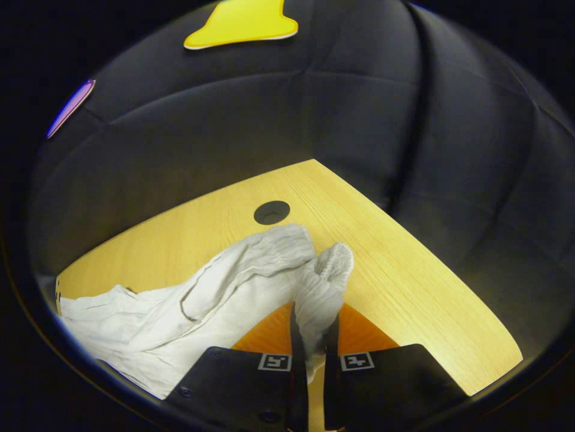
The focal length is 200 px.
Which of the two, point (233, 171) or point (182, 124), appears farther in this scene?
point (233, 171)

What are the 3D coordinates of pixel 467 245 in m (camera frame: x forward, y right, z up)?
(0.322, 0.457, -0.084)

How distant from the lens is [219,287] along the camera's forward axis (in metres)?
0.18

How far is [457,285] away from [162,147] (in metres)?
0.46

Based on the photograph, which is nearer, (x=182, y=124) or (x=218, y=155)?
(x=182, y=124)

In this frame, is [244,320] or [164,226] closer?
[244,320]

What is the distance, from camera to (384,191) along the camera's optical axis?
46.2 centimetres

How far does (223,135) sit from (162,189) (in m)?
0.16

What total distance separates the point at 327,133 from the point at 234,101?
205 millimetres

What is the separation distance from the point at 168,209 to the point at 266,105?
299 mm

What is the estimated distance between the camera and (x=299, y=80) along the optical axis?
235mm

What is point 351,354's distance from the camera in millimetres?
63

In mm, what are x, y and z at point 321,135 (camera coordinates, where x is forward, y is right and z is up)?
(356, 65, 186)

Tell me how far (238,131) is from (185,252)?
23.0 centimetres

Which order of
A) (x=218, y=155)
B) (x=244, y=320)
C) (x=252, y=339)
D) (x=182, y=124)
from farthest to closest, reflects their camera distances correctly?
1. (x=218, y=155)
2. (x=182, y=124)
3. (x=244, y=320)
4. (x=252, y=339)

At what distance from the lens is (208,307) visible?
0.16m

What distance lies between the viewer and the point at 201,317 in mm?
156

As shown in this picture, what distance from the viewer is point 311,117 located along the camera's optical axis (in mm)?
309

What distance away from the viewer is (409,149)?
0.36 metres

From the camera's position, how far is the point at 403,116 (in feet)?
1.11

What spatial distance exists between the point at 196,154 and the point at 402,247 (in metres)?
0.35

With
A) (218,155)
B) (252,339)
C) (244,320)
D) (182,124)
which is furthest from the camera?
(218,155)

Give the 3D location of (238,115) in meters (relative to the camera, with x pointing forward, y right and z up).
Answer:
(0.257, -0.082, 0.178)
